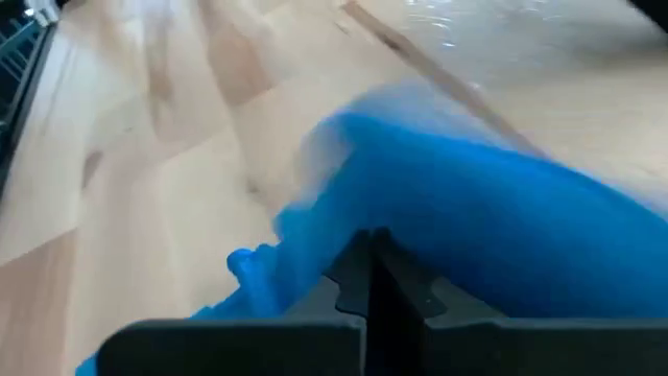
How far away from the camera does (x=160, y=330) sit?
3.5 centimetres

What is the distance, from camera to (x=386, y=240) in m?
0.097

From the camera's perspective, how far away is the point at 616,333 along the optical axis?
35mm

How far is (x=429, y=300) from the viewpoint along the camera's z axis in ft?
0.210

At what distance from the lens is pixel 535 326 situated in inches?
1.38

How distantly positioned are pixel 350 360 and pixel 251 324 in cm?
1.1

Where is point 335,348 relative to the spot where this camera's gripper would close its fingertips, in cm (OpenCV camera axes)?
(-1.1, -0.2, -7.4)

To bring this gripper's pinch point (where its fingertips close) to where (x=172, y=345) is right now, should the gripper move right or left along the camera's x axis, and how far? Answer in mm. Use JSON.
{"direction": "left", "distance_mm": 28}

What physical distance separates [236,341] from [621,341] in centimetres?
4.0

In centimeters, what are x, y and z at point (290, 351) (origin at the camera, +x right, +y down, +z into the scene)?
(-0.5, 1.7, 3.6)

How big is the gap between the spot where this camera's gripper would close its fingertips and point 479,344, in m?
0.070

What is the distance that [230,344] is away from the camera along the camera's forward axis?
1.39 inches

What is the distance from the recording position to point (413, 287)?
7.0 centimetres

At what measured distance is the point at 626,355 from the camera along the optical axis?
36mm

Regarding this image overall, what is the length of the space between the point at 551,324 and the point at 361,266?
1.89 inches

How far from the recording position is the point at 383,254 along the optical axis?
0.288 ft

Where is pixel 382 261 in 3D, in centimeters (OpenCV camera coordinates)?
(1.1, 1.8, 8.5)

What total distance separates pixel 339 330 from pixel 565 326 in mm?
24

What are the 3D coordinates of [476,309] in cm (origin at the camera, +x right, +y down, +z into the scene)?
(2.5, 2.2, 6.1)

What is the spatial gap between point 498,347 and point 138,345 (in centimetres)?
3.8
